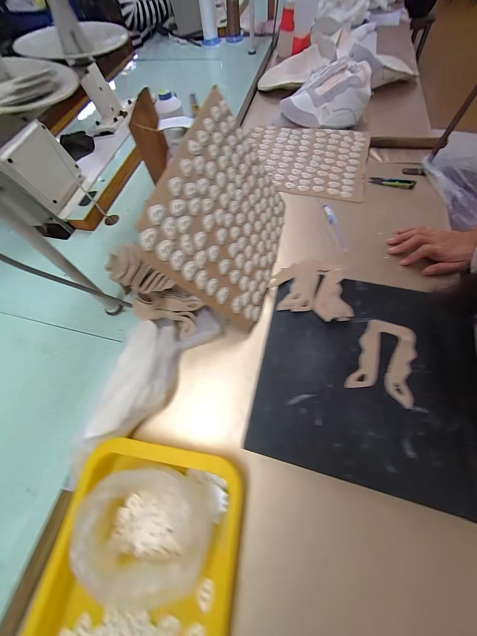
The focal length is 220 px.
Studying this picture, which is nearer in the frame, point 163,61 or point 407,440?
point 407,440

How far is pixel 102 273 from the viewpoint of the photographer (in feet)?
1.441

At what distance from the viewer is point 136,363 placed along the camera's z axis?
0.324 metres

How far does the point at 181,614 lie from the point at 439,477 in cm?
33.8

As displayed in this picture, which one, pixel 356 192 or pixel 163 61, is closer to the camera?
pixel 356 192

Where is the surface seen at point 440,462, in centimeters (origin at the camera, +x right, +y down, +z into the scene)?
(25.2, 18.0, 27.1)

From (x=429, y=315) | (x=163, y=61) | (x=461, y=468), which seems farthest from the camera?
(x=163, y=61)

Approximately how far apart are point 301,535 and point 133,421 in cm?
40.4

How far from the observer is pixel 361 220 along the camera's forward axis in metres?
0.500

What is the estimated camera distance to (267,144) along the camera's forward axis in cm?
58.4

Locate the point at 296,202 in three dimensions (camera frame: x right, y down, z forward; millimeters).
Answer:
(135, -268, 504)

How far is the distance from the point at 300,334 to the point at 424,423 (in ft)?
0.643

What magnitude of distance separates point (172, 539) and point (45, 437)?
212 millimetres

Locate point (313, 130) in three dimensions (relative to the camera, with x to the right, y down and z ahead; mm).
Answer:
(200, -501, 580)

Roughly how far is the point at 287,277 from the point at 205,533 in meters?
0.382

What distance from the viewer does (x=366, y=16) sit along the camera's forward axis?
88.9cm

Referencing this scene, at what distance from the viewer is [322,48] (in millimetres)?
724

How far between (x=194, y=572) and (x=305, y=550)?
0.281 m

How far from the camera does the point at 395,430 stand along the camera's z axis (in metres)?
0.286

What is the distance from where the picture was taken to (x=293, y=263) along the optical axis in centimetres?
40.6

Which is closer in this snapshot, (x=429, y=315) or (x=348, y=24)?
(x=429, y=315)

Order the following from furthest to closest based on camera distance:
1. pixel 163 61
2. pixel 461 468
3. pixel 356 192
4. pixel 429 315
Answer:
pixel 163 61 > pixel 356 192 > pixel 429 315 > pixel 461 468

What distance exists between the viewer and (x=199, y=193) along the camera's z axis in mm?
296
